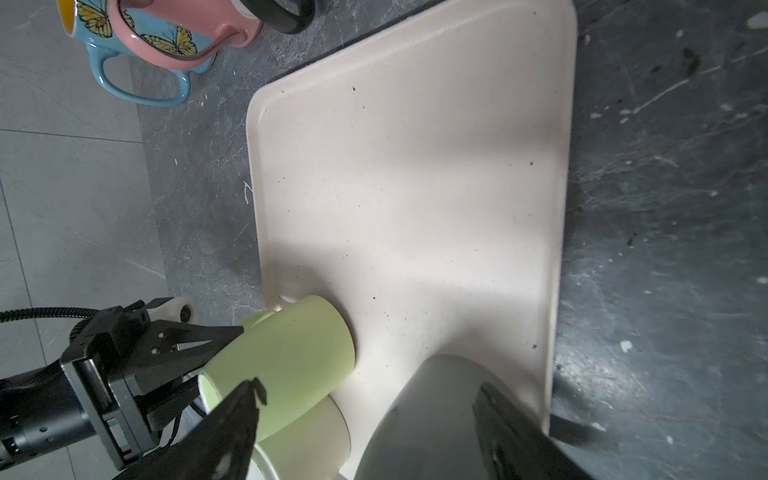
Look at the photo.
(1) If this photo were mirrored left-to-right, would the green mug at x=283, y=356 then appear to the left of the grey mug at x=437, y=416?
Solution: no
(2) If this image had been mistakenly mirrored left-to-right, on which side of the green mug at x=283, y=356 would the grey mug at x=437, y=416 appear, right or left?
Solution: left
(3) Suppose the grey mug at x=437, y=416 and the green mug at x=283, y=356 traded spots. Would the grey mug at x=437, y=416 then be nearer the camera than the green mug at x=283, y=356?
Solution: no
(4) Would the green mug at x=283, y=356 lead if the grey mug at x=437, y=416 and the green mug at x=283, y=356 got reeled in toward the camera together?
Solution: no
